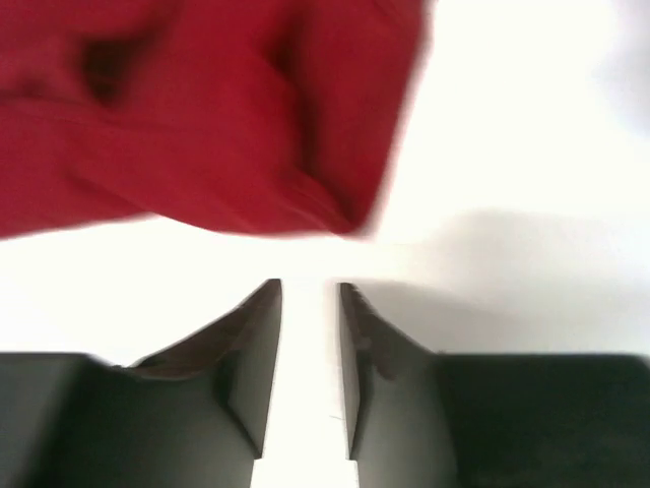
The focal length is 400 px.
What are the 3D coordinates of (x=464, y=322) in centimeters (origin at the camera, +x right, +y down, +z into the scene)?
(6.2, 3.2, 17.8)

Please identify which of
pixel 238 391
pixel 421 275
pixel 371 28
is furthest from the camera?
pixel 421 275

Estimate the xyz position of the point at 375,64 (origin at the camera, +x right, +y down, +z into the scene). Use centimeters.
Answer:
(1.9, -7.2, 15.4)

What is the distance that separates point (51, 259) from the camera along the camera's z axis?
26.7cm

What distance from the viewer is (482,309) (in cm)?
17.3

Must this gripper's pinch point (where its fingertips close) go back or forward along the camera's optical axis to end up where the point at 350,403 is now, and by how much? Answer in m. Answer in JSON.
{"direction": "back", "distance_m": 0.044}

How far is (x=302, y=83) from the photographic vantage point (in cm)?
16.1

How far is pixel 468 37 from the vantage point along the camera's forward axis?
0.15 metres

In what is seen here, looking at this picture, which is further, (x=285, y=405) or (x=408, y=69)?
(x=285, y=405)

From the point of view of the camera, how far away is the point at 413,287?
0.597 ft

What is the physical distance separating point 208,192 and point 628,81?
0.17 meters

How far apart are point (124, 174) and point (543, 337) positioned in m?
0.20

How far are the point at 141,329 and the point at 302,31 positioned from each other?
0.20 m

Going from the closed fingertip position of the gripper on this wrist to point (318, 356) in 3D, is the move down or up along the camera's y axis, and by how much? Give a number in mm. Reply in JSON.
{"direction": "down", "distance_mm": 39}

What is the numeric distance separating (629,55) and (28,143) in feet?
0.89

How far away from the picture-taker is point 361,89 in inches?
6.21

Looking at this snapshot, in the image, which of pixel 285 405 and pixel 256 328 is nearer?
pixel 256 328

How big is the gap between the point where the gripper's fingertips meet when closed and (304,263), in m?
0.05

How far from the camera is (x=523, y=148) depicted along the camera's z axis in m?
0.15

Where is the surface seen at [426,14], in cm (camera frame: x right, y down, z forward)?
(3.9, -9.0, 15.1)

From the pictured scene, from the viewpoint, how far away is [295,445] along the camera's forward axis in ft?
0.75

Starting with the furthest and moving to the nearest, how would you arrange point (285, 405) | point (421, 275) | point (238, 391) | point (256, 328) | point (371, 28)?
1. point (285, 405)
2. point (421, 275)
3. point (371, 28)
4. point (256, 328)
5. point (238, 391)

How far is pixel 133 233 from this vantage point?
0.23 metres

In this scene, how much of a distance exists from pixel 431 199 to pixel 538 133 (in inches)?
1.86

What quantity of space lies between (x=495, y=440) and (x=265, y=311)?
95mm

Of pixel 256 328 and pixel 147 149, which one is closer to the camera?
pixel 256 328

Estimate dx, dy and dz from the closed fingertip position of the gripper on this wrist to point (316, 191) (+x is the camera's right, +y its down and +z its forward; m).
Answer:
(0.003, -0.040, 0.014)
